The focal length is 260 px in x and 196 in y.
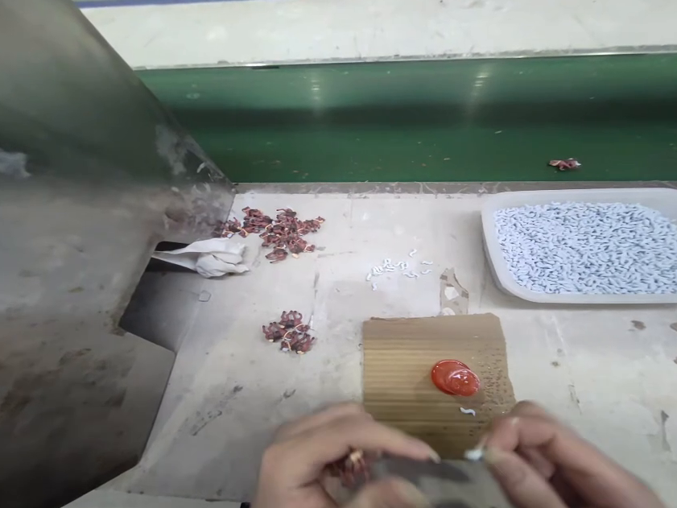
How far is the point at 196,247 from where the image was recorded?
0.878ft

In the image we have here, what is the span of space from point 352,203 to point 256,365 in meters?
0.274

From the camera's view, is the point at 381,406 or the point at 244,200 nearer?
the point at 381,406

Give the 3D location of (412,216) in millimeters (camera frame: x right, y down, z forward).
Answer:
(96, -63, 326)

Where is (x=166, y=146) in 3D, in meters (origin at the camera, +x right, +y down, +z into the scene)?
(-0.154, -0.129, 0.252)

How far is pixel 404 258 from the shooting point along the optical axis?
0.966 ft

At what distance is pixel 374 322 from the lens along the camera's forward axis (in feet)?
0.841

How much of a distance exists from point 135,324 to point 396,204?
0.361 metres

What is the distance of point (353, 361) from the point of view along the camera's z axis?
0.244m

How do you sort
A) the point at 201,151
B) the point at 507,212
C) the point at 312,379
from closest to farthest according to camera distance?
the point at 312,379 → the point at 507,212 → the point at 201,151

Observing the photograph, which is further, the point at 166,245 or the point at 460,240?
the point at 460,240

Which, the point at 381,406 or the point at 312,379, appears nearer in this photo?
the point at 381,406

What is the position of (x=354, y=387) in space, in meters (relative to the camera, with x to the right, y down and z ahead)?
(0.016, 0.171, 0.232)

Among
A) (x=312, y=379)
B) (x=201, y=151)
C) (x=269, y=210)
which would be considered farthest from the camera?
(x=269, y=210)

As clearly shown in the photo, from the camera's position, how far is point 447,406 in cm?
21.2

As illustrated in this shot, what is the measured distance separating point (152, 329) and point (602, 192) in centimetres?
53.4

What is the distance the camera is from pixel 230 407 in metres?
0.237

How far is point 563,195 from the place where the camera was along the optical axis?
0.875 feet

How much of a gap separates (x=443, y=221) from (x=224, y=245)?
0.263m

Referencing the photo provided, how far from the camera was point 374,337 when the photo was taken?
250 millimetres

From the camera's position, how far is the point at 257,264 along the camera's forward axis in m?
0.316

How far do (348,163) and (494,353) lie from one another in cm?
160.3

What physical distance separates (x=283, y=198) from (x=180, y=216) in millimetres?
133
